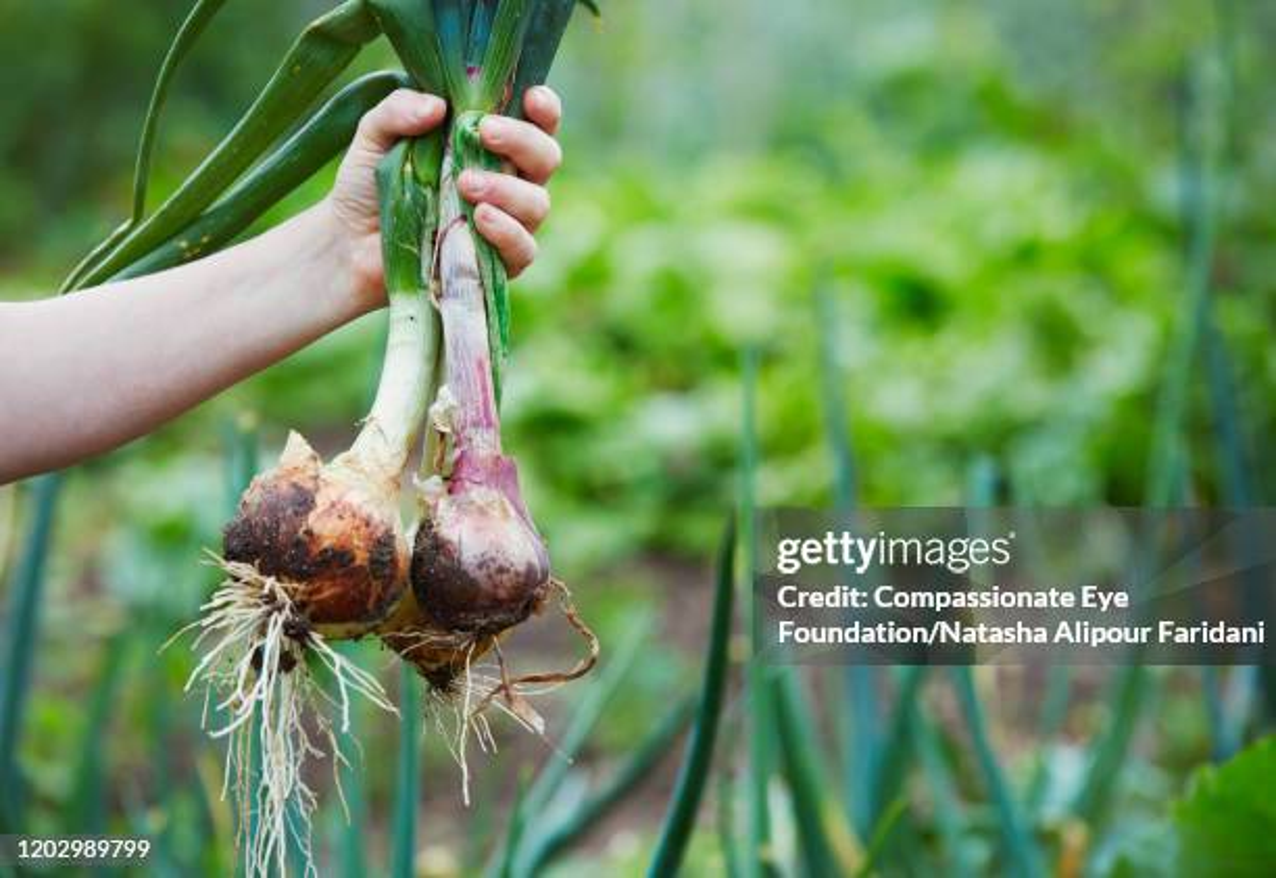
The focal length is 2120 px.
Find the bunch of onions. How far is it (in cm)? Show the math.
Position in the image: (326, 545)
Edges: (251, 870), (432, 138)
Apparent span = sqrt((432 - 251)**2 + (870 - 138)**2) = 754 px
True span ~ 28.7 cm
Distance from the camera = focal length * true span / apparent span = 2120 * 28.7 / 754 = 80.7 cm
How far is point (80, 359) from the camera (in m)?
0.959
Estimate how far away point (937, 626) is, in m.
1.253
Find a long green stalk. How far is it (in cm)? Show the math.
Position in the image: (272, 176)
Edges: (111, 278), (401, 74)
Apparent span = sqrt((401 - 111)**2 + (278 - 74)**2) = 355 px
True span ~ 15.1 cm
Distance from the camera = focal length * true span / apparent span = 2120 * 15.1 / 355 = 90.2 cm
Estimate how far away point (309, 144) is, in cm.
89.8
